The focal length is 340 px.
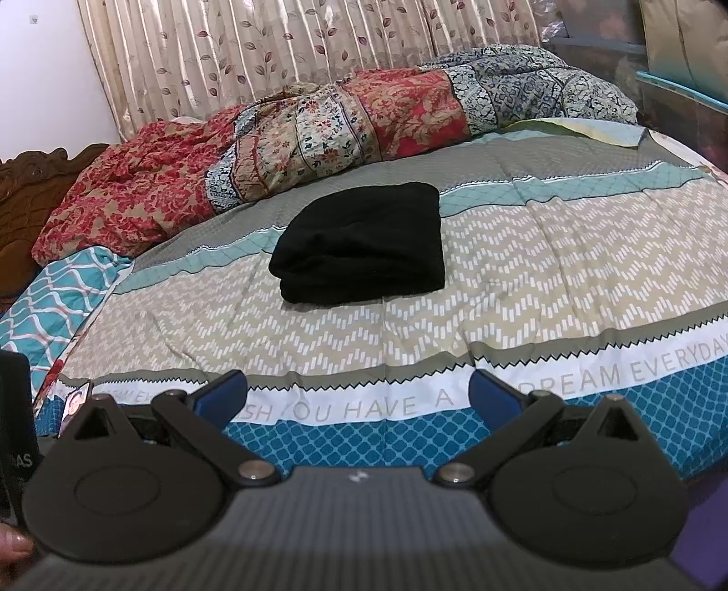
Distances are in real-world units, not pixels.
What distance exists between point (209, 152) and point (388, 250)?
861 mm

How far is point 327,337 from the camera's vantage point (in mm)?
372

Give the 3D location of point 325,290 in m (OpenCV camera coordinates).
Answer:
(-0.037, -0.005, 0.400)

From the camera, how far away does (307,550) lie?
1.52 inches

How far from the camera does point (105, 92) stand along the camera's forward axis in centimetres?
106.4

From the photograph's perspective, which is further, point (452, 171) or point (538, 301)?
point (452, 171)

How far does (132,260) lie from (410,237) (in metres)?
0.808

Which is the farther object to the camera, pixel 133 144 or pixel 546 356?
pixel 133 144

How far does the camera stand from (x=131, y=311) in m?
0.563

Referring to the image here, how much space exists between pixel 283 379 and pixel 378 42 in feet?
4.323

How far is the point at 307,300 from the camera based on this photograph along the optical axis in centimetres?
42.2

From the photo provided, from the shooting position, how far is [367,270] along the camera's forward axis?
37.2 centimetres

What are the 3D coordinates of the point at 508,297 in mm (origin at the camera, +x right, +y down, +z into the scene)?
(150, 3, 315)

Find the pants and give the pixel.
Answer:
(364, 248)

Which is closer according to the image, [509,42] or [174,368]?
[174,368]

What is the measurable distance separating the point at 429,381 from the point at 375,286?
0.453ft

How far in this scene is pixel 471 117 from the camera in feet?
2.200

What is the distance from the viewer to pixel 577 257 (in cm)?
32.9
